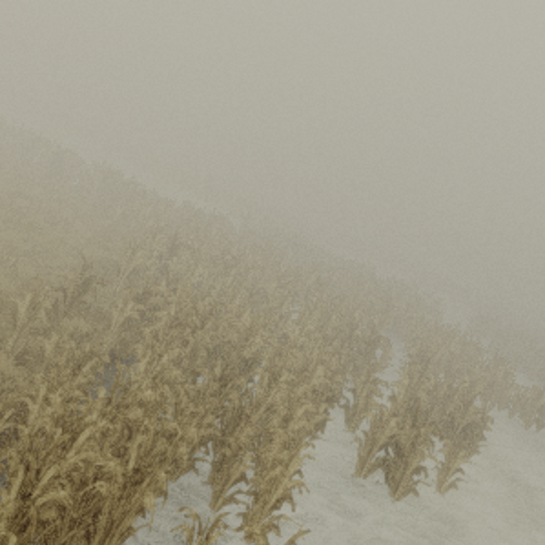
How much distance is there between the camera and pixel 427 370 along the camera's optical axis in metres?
19.5

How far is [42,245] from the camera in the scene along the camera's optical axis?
1798 centimetres

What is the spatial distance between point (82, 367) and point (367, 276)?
87.4 feet

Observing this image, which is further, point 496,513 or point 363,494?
point 496,513

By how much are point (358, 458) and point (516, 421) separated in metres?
13.3

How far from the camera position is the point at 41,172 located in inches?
1228

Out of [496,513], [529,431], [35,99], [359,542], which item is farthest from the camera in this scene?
[35,99]

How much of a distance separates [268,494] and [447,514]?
6.04 m

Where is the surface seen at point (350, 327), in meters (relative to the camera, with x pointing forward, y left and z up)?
(19.06, -2.63, -1.61)

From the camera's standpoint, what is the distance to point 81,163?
33.4 meters

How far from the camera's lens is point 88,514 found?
24.0ft

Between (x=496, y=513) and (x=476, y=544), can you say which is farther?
(x=496, y=513)

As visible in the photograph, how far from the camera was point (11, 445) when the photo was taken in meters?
8.61

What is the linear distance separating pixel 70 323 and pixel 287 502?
572 cm

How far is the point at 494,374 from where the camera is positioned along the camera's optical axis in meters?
22.5

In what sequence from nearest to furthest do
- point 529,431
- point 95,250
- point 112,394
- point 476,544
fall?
point 112,394 → point 476,544 → point 95,250 → point 529,431

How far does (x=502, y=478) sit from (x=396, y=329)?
1618 centimetres

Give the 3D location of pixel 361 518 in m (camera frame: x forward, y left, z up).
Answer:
(11.64, -1.77, -4.41)

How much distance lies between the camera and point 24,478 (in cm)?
662

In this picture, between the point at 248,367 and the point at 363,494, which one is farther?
the point at 248,367

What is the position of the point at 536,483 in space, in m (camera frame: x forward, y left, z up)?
(17.43, -7.83, -6.04)

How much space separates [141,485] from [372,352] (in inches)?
508
